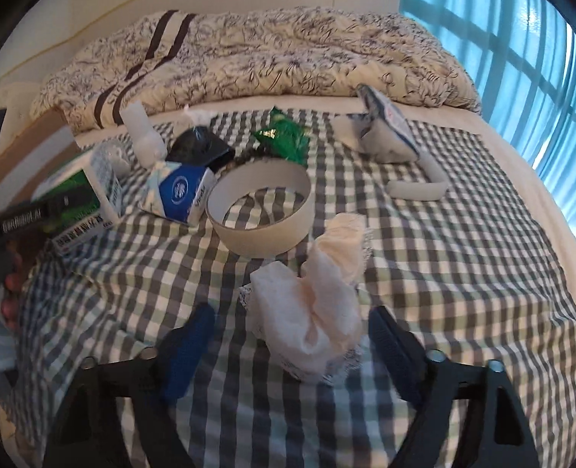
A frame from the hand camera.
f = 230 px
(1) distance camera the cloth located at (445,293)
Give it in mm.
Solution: roughly 135 millimetres
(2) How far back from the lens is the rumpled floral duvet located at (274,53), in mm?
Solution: roughly 432 millimetres
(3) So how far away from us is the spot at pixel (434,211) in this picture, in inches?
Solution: roughly 8 inches
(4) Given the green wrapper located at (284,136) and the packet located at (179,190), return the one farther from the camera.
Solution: the green wrapper
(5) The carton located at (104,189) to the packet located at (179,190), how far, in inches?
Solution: roughly 3 inches
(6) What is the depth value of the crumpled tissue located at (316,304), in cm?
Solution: roughly 10 centimetres
